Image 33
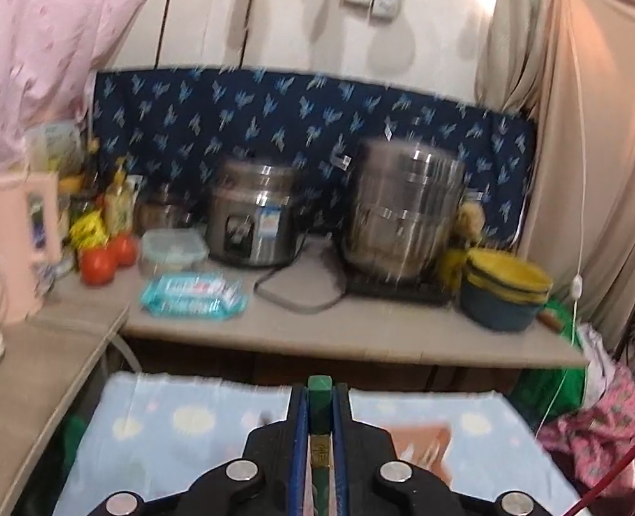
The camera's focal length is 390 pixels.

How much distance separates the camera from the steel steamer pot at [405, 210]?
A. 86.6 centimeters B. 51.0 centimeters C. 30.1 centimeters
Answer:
A
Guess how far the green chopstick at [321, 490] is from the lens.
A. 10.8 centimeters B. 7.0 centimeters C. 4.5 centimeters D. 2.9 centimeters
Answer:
A
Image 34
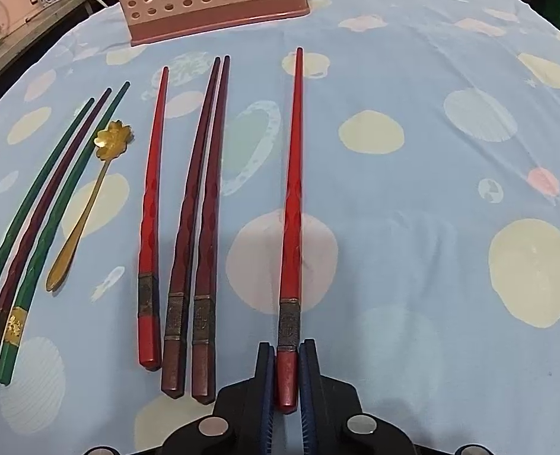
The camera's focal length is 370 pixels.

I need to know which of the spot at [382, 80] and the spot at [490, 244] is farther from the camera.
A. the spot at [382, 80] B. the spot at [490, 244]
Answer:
A
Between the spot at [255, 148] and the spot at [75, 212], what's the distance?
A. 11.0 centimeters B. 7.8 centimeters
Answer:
A
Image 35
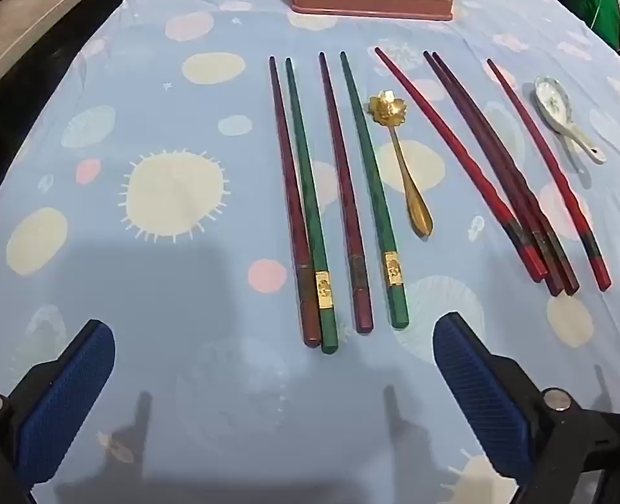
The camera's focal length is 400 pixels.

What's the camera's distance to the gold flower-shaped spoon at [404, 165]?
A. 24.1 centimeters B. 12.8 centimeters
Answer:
A
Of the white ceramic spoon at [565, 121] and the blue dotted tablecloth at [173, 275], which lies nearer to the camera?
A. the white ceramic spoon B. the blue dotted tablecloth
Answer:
B
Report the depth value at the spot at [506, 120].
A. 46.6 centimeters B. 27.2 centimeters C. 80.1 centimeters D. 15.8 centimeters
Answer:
B
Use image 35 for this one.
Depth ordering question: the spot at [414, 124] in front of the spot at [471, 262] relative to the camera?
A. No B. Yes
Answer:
A
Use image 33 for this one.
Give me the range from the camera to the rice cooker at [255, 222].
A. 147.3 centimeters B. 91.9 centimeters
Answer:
B
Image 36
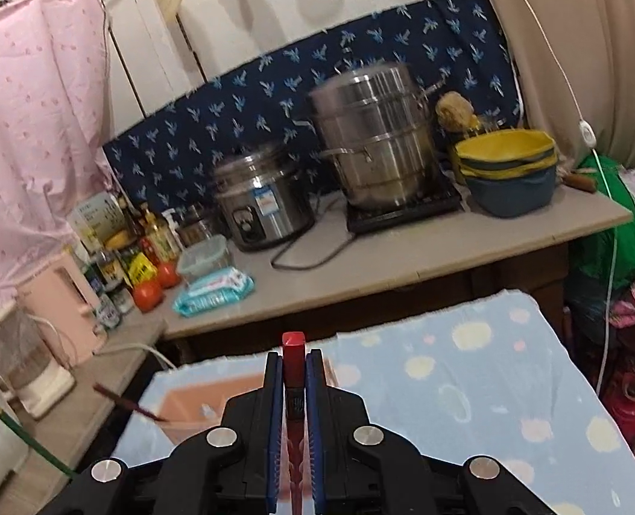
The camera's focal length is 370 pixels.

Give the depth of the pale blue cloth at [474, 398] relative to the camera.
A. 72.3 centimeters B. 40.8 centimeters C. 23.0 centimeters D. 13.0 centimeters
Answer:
B
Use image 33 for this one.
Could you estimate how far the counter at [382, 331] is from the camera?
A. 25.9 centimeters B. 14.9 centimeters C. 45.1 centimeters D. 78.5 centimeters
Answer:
D
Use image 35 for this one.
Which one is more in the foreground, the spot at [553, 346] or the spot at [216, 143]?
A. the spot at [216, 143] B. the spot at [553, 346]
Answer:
B
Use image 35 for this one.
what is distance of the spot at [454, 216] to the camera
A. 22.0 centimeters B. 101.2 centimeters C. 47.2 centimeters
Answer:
A
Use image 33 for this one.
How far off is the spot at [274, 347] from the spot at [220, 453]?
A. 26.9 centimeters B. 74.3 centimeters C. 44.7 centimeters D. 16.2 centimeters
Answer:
A
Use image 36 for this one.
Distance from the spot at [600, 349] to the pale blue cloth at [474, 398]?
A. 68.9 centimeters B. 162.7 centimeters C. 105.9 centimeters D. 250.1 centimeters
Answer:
A
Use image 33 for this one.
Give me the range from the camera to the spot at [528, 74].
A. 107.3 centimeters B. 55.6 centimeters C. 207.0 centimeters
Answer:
A
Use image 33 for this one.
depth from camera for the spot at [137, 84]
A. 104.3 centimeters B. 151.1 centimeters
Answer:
A
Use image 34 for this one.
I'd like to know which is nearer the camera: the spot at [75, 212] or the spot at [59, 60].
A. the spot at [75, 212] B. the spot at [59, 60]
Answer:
A
